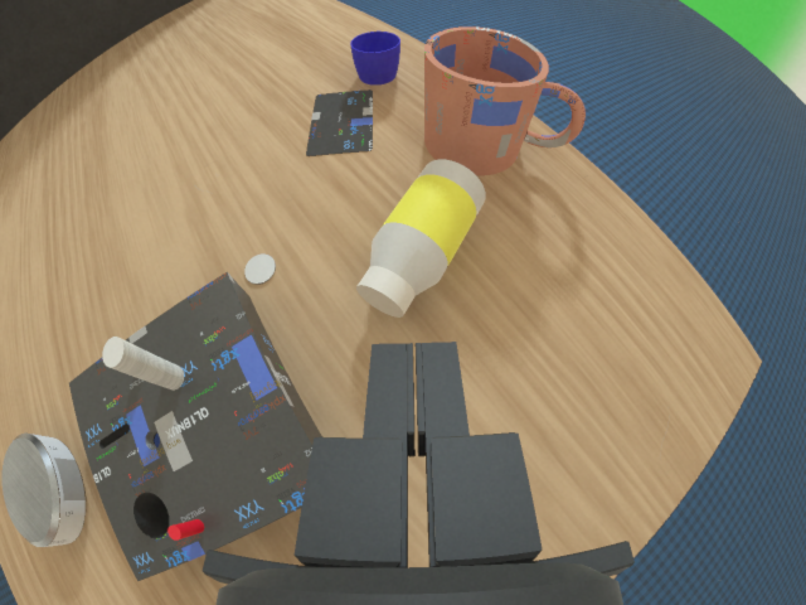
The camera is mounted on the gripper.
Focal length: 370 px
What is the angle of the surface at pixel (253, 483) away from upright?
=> 90 deg
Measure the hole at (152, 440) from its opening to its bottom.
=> 1 centimeter
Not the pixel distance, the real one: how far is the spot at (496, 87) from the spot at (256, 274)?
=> 19 centimeters
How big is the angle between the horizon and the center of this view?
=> 68 deg
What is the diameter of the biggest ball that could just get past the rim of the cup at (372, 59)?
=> 4 centimeters
